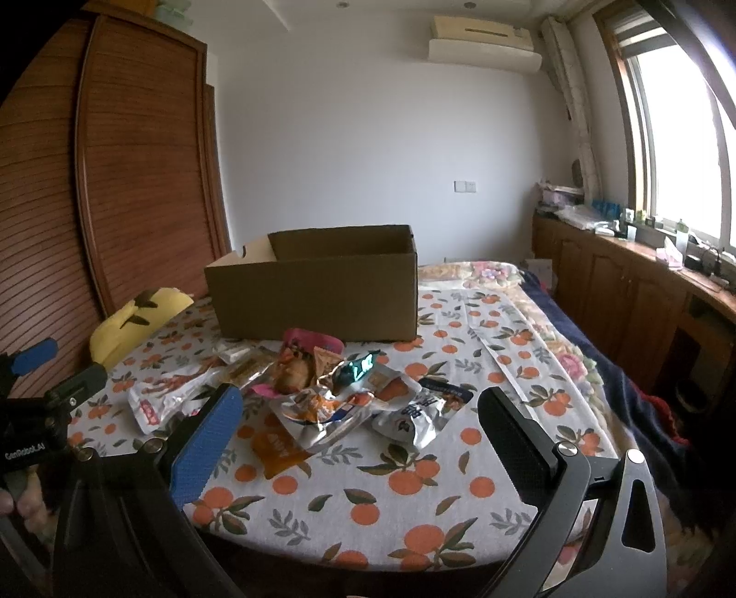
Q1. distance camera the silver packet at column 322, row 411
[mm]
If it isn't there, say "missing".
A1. 227

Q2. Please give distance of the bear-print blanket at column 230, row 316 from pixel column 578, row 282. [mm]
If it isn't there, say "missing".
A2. missing

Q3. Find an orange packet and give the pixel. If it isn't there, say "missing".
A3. column 278, row 448

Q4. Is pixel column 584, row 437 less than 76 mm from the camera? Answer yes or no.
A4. no

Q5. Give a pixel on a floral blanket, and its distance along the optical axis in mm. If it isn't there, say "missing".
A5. column 575, row 363, 636 mm

